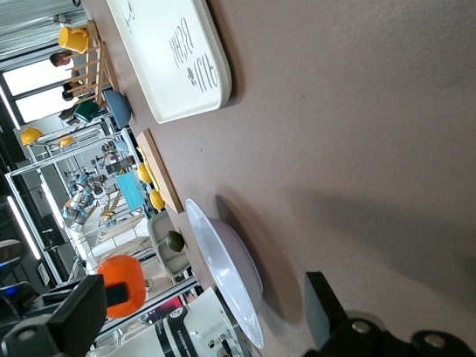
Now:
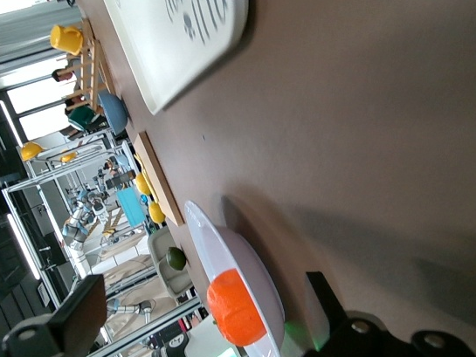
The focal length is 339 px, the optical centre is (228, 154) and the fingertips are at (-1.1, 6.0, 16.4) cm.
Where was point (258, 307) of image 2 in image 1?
[243, 285]
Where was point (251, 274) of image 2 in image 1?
[238, 259]
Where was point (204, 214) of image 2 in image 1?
[201, 209]
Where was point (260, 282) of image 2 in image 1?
[245, 265]
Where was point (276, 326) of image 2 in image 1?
[256, 298]
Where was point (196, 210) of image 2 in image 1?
[195, 206]
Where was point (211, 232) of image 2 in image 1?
[207, 225]
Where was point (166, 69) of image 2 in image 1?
[172, 97]
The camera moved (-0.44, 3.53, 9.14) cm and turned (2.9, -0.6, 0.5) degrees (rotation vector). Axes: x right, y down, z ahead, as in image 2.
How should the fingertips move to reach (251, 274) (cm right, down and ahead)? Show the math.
Match in image 1: (238, 259)
Lens distortion: small
Corrected for the turn = (238, 259) rotated by (-2.9, 0.6, -0.5) degrees = (243, 278)
Disparity in x = 243 - 251 = -8 px, too small to triangulate
Depth by eye ~ 28.8 cm
Right of the camera = (x - centre x) * depth / focal length = (251 - 228) * 28.8 / 339 = 2.0 cm
Down from the camera = (y - centre y) * depth / focal length = (274 - 154) * 28.8 / 339 = 10.2 cm
From the fingertips = (right, down, depth) - fingertips = (2.0, 10.2, 28.8) - (-1.1, 6.0, 16.4) = (3.1, 4.2, 12.4) cm
Would closing now pinch that exact spot? no
